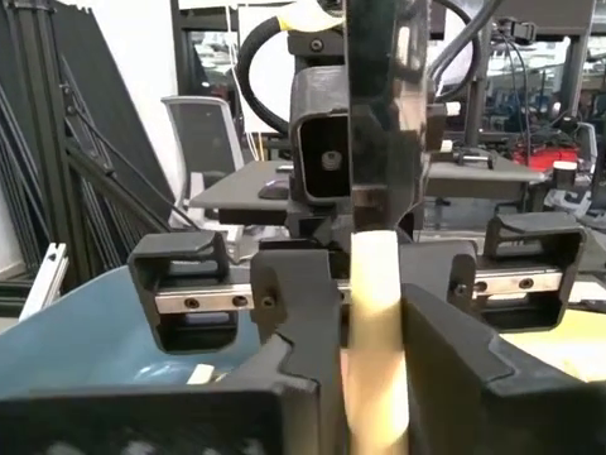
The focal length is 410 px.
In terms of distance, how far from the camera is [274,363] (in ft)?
0.21

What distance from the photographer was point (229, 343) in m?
0.19

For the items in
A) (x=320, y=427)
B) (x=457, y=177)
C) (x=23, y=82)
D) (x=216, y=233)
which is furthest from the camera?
(x=457, y=177)

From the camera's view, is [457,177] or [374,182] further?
[457,177]

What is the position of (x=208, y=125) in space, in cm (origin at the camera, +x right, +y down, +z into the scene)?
(-43.8, -48.1, 197.0)

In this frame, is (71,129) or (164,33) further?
(164,33)

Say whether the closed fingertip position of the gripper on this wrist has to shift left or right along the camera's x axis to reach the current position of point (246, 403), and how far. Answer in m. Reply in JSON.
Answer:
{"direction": "left", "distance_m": 0.025}

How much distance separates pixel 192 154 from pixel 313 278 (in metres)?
2.12

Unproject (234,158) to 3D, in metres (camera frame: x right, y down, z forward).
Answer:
(-0.316, -0.323, 1.948)

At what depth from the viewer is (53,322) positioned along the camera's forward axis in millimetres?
350

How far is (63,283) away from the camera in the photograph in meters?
0.54

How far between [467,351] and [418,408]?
0.03 m

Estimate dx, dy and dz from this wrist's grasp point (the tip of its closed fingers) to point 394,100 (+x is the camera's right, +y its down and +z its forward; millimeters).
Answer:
(5, -53, 2)

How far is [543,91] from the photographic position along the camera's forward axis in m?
3.01

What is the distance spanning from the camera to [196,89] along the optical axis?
3.29m

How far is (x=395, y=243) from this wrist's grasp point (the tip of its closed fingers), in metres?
0.02

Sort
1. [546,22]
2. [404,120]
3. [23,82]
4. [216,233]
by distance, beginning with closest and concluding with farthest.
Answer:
[404,120] → [216,233] → [23,82] → [546,22]

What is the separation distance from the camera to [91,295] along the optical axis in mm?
390

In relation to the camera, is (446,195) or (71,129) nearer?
(71,129)

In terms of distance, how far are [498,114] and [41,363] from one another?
10.870 ft

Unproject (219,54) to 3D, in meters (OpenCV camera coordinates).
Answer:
(-0.640, -1.333, 3.208)

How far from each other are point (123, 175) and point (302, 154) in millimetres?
427

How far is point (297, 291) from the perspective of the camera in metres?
0.15

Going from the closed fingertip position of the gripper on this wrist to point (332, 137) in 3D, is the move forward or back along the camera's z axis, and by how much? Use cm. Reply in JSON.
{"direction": "forward", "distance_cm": 6.3}

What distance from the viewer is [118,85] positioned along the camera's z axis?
282.3 cm

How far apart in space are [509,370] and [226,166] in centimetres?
202.1

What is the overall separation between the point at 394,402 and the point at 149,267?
0.12 meters
